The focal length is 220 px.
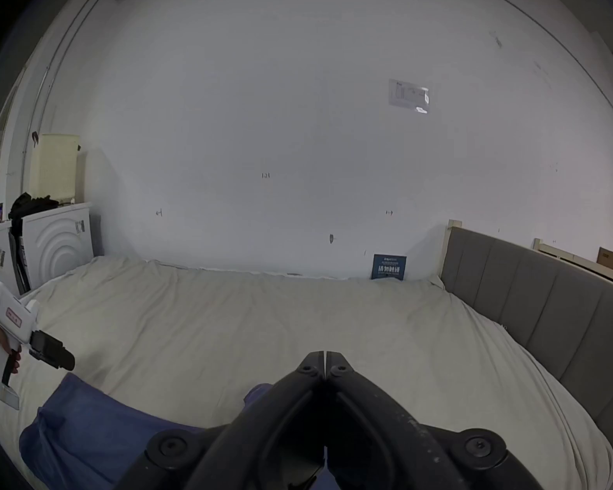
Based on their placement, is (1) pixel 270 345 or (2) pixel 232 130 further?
(2) pixel 232 130

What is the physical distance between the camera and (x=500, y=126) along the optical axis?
859 millimetres

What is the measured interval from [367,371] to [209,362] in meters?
0.36

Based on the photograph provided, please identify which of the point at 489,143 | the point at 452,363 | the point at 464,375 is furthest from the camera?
the point at 489,143

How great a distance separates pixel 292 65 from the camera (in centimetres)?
90.1

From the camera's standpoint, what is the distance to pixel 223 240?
111.1cm

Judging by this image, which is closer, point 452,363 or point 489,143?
point 452,363

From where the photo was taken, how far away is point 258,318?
2.088 ft

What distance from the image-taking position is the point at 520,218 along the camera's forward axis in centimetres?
96.1

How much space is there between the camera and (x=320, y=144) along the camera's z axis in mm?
989

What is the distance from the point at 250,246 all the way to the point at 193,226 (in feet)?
1.13

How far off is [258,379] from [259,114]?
3.588ft

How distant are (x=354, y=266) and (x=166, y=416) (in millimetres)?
995

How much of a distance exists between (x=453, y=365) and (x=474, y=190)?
1010 millimetres

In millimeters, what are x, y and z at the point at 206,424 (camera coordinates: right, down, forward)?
(-184, 303, 273)

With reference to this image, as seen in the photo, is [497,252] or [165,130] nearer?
[497,252]

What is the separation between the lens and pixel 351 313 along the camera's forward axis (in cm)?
68.9

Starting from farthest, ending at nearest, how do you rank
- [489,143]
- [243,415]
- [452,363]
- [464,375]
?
[489,143] → [452,363] → [464,375] → [243,415]

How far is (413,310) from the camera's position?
68.9 cm

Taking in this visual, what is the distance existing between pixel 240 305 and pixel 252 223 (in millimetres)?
492

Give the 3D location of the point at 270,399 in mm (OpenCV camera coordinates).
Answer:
(-15, 55, 66)

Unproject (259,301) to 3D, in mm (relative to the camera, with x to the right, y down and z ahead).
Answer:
(-166, 195, 746)

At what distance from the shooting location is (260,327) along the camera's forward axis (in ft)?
1.93
